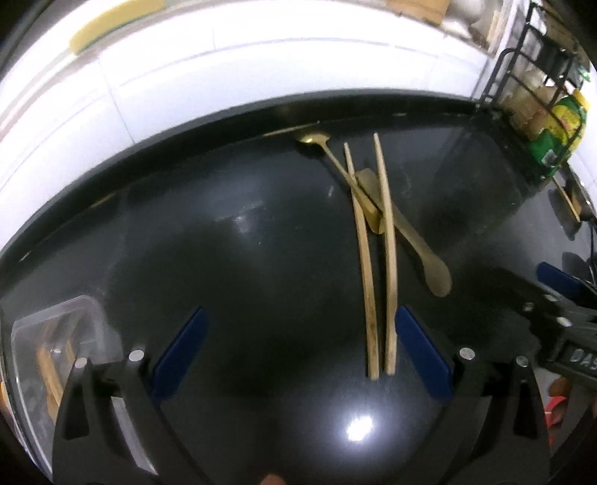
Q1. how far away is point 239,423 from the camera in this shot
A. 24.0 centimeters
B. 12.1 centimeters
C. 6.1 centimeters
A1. B.

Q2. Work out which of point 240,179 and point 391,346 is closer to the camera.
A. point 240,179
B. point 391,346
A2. B.

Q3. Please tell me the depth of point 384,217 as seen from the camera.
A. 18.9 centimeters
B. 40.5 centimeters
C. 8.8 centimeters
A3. A.

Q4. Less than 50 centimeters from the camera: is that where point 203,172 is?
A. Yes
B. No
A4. A.

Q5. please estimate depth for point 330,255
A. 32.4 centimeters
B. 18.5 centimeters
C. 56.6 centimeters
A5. B.

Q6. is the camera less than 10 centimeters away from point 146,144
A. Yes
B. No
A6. B.

